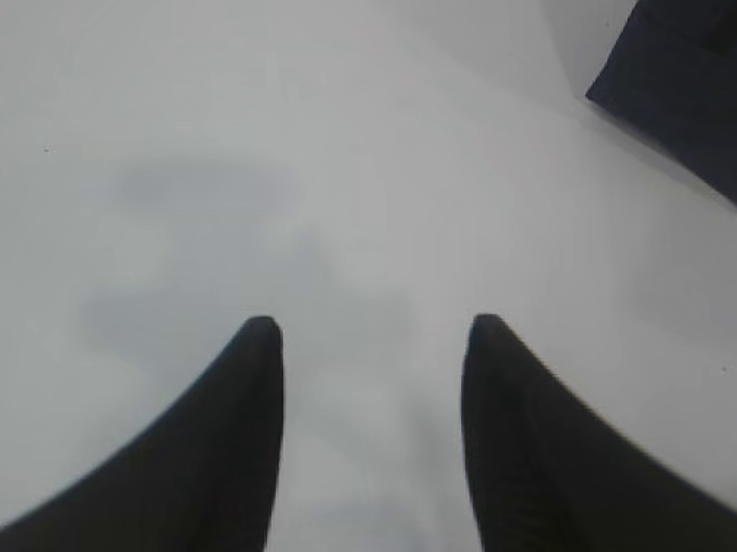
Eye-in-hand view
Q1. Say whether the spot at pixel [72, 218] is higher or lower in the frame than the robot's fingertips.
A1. The spot at pixel [72, 218] is higher in the frame.

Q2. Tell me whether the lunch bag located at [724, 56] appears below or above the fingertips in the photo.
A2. In the photo, the lunch bag located at [724, 56] is above the fingertips.

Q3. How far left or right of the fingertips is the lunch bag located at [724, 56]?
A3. From here, 180 mm right.

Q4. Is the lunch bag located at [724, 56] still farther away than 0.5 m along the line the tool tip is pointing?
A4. No.

